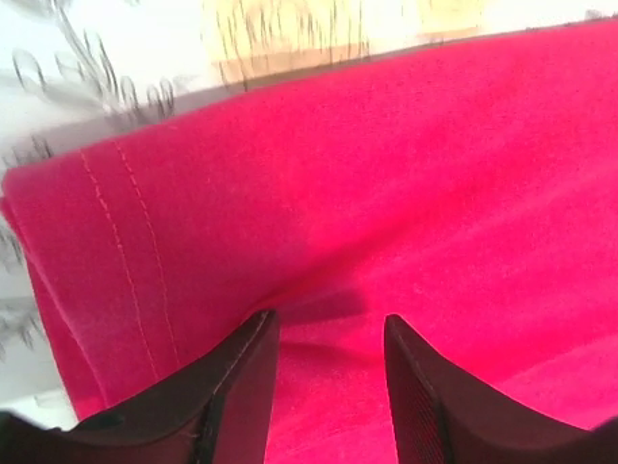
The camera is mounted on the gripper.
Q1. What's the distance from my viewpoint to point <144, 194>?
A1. Approximately 0.122 m.

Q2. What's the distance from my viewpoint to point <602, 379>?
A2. Approximately 0.199 m.

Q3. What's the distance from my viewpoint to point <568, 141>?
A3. Approximately 0.151 m.

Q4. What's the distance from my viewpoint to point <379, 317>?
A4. Approximately 0.158 m.

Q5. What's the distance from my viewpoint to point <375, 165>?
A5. Approximately 0.136 m.

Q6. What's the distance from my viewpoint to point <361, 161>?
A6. Approximately 0.135 m.

